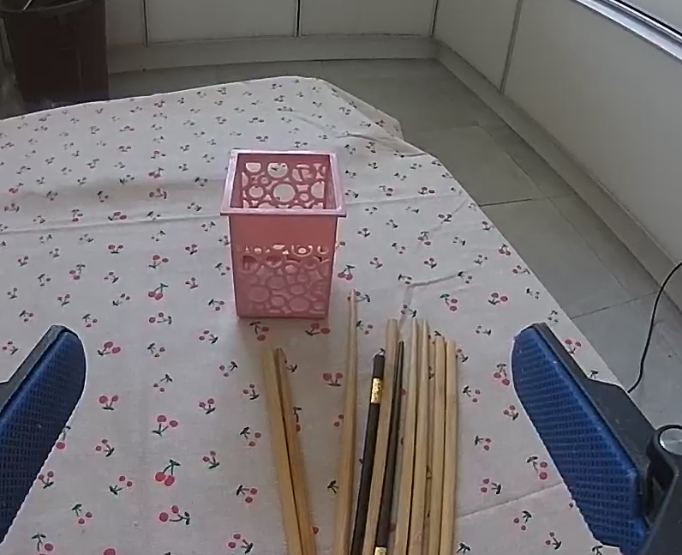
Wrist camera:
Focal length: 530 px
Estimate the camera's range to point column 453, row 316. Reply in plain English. It's 16.1 in away.
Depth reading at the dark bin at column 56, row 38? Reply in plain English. That's 34.1 in.
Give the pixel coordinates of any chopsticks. column 388, row 484
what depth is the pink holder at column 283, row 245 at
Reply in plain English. The camera is 13.5 in from the pink holder at column 283, row 245.
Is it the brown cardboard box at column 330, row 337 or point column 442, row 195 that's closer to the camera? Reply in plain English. I can't answer that: there isn't a brown cardboard box in the photo.
